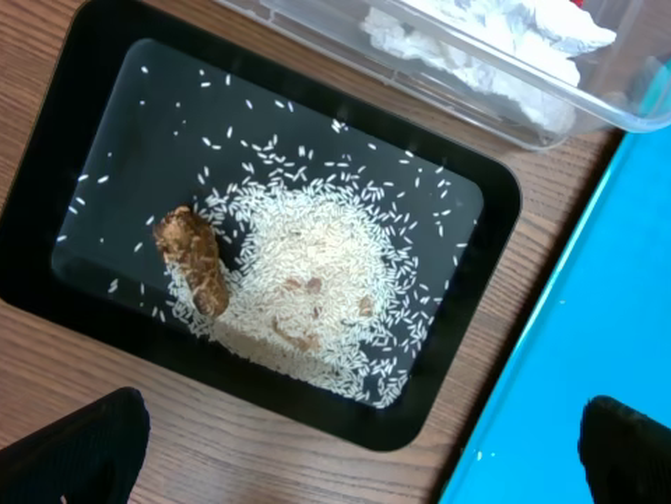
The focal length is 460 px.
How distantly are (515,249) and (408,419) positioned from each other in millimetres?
131

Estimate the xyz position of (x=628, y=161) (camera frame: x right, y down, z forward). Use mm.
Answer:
(192, -59, 284)

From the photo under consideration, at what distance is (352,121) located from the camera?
0.934ft

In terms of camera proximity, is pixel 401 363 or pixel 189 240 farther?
pixel 401 363

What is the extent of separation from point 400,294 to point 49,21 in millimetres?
280

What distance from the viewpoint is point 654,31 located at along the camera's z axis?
223 millimetres

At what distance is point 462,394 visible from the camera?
1.003ft

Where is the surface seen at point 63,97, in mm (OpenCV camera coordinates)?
(-153, -87, 266)

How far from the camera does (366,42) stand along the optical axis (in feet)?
0.882

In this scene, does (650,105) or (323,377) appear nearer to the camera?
(650,105)

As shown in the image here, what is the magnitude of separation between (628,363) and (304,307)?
225 mm

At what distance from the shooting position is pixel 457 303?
0.291 metres

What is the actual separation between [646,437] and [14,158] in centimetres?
35.7

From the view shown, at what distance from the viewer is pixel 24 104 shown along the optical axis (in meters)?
0.299

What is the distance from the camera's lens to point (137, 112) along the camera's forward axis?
29.4cm

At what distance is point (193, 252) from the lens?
275mm

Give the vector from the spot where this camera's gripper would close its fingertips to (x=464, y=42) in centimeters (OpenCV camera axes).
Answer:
(4.9, -12.3, 9.4)

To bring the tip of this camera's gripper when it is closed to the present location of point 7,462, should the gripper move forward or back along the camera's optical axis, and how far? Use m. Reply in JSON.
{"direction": "back", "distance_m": 0.029}

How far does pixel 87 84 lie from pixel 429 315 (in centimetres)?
25.3

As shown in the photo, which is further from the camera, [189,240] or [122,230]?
[122,230]

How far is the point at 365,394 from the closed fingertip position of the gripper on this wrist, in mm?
219

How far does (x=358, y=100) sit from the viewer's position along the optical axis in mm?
271

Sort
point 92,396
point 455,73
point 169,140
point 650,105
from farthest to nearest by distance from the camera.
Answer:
point 92,396, point 169,140, point 455,73, point 650,105

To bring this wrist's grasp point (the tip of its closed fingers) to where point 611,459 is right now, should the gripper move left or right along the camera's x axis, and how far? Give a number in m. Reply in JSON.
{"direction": "right", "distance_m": 0.046}

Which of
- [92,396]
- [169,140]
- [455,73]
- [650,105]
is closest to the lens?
[650,105]

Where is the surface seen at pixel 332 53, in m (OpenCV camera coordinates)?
(-0.002, -0.123, 0.284)
